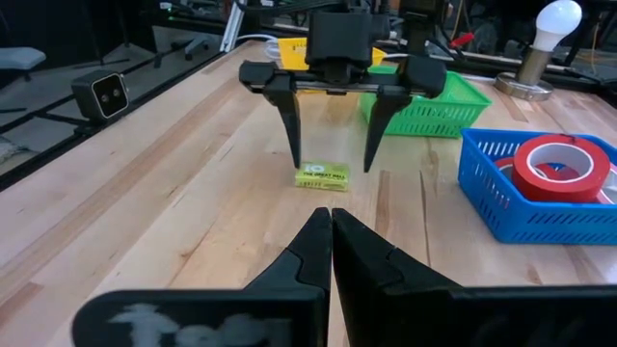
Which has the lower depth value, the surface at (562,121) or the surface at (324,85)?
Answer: The surface at (324,85)
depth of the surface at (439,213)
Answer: Roughly 30 cm
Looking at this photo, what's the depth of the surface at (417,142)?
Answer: Roughly 40 cm
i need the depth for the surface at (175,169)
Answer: Roughly 32 cm
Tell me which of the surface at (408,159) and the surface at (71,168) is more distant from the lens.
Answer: The surface at (408,159)
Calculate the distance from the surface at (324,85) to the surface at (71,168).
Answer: Roughly 26 cm
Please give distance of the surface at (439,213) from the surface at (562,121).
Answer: Roughly 36 cm
